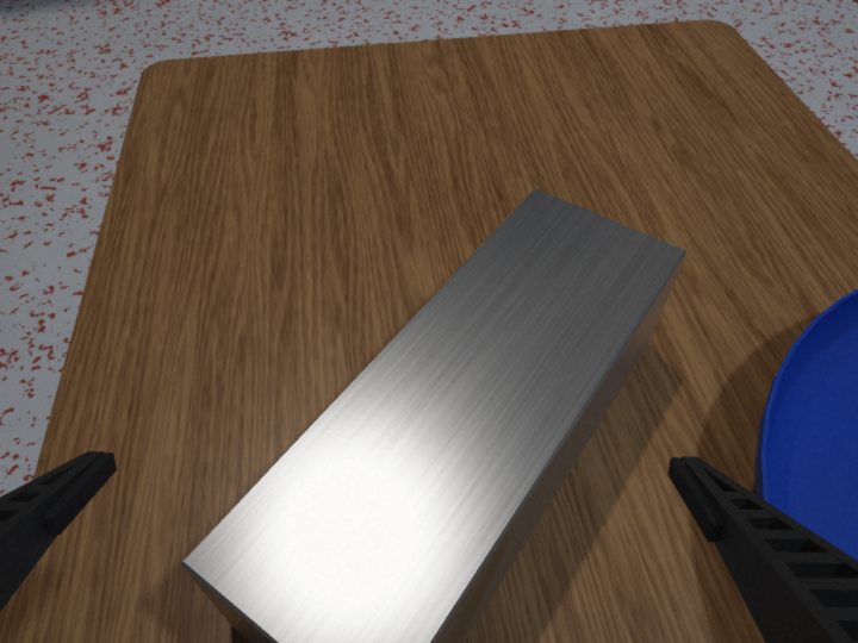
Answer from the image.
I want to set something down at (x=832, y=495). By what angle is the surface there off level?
0°.
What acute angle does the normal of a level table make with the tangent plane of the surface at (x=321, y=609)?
90°.
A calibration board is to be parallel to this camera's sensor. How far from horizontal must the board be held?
40°.
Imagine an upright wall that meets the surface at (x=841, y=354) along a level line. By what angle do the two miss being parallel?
59°.
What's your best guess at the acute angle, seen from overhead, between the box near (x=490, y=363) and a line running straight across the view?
55°.
